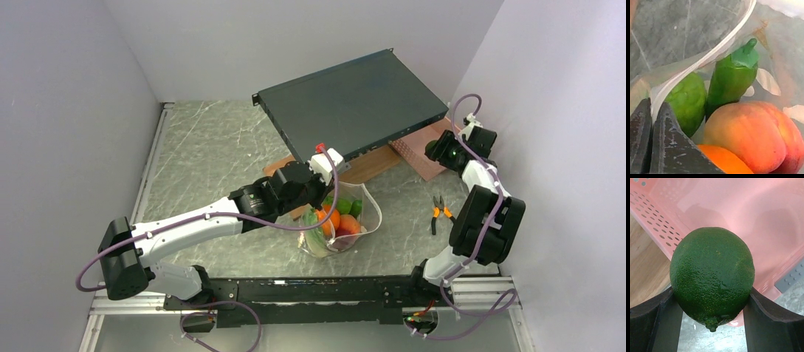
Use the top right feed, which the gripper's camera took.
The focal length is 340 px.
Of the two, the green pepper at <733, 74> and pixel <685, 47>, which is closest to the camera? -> green pepper at <733, 74>
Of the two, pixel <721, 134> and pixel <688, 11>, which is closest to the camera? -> pixel <721, 134>
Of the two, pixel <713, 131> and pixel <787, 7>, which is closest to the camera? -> pixel <787, 7>
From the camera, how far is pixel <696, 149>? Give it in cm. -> 9.3
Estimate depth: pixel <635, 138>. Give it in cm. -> 9.7
